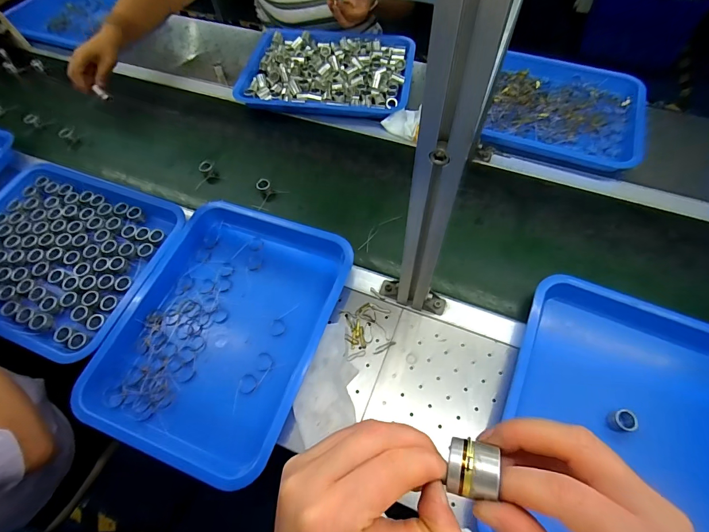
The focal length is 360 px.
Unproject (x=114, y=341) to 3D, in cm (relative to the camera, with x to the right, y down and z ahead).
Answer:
(-34.9, 11.0, 52.9)

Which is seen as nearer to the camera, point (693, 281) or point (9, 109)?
point (693, 281)

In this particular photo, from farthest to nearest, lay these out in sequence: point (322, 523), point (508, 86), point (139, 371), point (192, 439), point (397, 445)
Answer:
point (508, 86) → point (139, 371) → point (192, 439) → point (397, 445) → point (322, 523)

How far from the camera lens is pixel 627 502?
150 mm

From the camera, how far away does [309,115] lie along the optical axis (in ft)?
2.603

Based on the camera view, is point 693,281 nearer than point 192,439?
No

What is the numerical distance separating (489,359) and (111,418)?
0.530 m

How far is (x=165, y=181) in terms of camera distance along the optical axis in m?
0.717

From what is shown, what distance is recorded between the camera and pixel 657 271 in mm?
569

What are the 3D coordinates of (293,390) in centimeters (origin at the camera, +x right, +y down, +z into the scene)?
(-8.2, 16.8, 49.3)

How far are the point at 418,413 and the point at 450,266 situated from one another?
237 mm

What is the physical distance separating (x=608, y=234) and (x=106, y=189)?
89.5cm

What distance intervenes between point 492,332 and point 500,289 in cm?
7.1

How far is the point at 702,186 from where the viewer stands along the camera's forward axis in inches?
26.13

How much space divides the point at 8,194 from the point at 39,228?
0.106 metres

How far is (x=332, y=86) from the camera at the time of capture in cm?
79.7

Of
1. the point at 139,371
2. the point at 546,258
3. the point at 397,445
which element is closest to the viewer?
the point at 397,445

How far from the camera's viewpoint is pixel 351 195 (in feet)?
2.260

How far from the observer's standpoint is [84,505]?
105.2cm

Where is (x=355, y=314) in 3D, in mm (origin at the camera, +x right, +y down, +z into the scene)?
(2, 75, 564)

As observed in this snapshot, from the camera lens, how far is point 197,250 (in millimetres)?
629

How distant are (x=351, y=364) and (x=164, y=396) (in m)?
0.268
